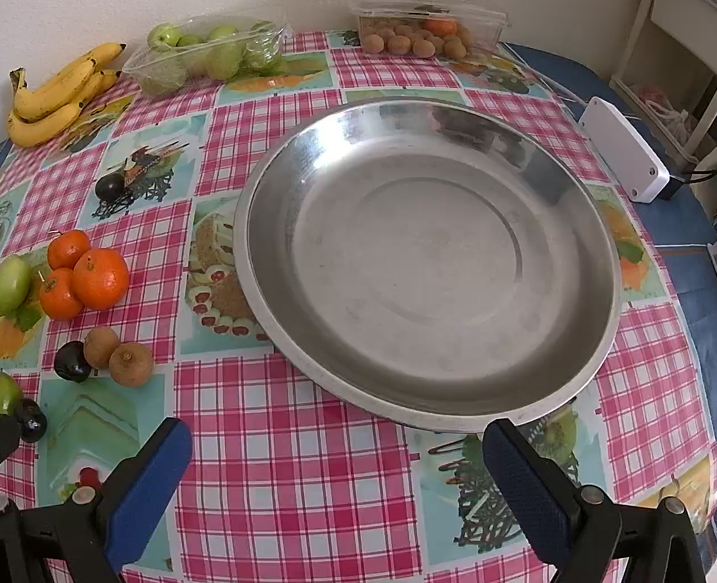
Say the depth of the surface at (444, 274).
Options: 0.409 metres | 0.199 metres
0.199 metres

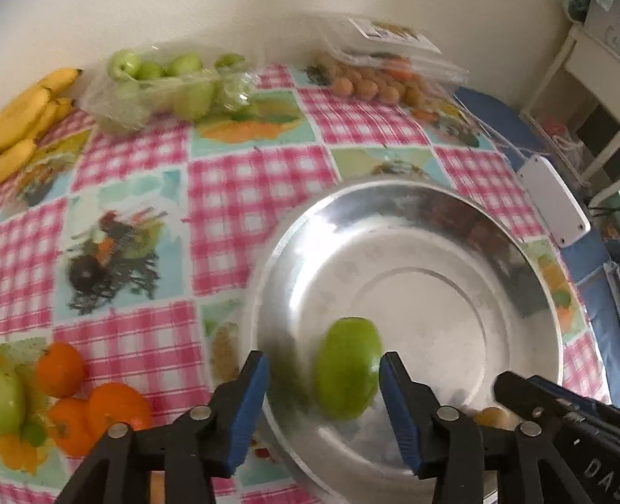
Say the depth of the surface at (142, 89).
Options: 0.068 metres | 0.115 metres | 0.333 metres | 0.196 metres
0.196 metres

